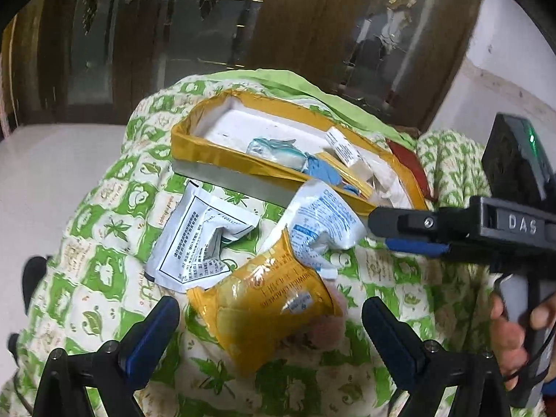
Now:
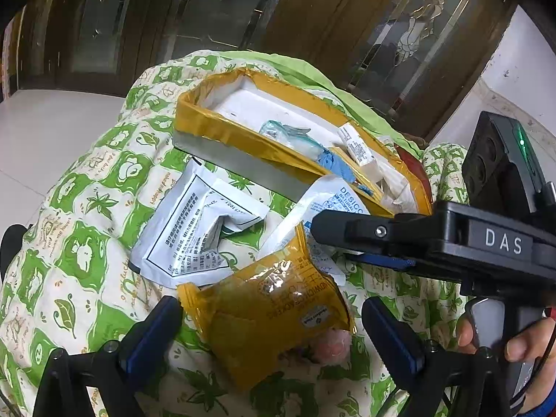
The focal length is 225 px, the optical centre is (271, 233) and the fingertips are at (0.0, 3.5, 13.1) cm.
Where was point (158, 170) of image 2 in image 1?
[162, 195]
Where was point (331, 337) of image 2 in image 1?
[324, 324]
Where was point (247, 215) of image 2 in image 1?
[241, 225]
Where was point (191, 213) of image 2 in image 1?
[194, 229]
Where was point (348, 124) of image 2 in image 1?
[333, 128]
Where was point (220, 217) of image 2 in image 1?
[217, 229]
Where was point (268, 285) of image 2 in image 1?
[258, 280]
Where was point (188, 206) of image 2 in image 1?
[190, 223]
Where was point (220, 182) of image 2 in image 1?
[216, 200]
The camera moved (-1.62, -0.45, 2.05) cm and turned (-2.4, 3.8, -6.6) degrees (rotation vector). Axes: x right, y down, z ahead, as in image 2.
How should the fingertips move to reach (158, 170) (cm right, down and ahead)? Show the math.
Same point in image 1: (162, 195)
Lens distortion: too large to triangulate
Estimated depth ≈ 15.4 cm
Right of the camera ≈ -8.8 cm
Down from the camera ≈ -4.9 cm
Offset = (right, down, depth) − fingertips = (-8.8, -4.9, 15.4) − (0.0, 3.5, 13.1) = (-8.8, -8.4, 2.3) cm
Is that point where the fingertips would close? no
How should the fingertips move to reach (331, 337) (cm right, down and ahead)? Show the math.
Same point in image 1: (324, 324)
Lens distortion: too large to triangulate
Estimated depth ≈ 11.7 cm
Right of the camera ≈ 3.5 cm
Down from the camera ≈ 6.0 cm
Offset = (right, down, depth) − fingertips = (3.5, 6.0, 11.7) − (0.0, 3.5, 13.1) = (3.5, 2.5, -1.4) cm
Is that point where the fingertips would close? no
